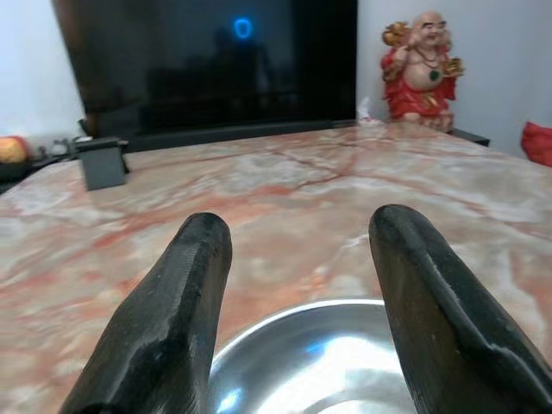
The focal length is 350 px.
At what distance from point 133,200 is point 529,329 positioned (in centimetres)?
49.6

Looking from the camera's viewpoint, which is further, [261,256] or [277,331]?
[261,256]

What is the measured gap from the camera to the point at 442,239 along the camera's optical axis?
0.083 meters

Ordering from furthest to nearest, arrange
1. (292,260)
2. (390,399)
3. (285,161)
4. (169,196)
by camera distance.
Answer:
(285,161) → (169,196) → (292,260) → (390,399)

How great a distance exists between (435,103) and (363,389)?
1.393 m

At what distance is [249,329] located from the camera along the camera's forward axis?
0.215 m

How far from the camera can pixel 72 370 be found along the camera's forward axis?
0.242 m

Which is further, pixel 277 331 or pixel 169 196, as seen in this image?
pixel 169 196

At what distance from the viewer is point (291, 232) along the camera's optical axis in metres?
0.396

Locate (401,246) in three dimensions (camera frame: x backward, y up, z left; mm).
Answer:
(-85, -9, -30)

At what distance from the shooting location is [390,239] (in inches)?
3.63

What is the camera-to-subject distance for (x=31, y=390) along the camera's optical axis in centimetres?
23.1

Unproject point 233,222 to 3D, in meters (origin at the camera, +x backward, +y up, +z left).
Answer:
(-0.431, -0.016, 0.056)

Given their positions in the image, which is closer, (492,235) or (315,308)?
(315,308)

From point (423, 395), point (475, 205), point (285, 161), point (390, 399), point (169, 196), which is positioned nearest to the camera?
point (423, 395)

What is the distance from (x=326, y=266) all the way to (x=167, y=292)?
276 millimetres

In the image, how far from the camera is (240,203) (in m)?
0.483

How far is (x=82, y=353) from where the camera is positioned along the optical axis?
0.838 ft

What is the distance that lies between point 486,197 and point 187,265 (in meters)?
0.464

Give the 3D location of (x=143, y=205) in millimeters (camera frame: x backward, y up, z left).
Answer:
(-506, 5, 196)

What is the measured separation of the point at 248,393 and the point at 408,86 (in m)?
1.387

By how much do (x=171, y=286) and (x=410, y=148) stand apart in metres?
0.667

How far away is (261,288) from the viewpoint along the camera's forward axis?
308mm
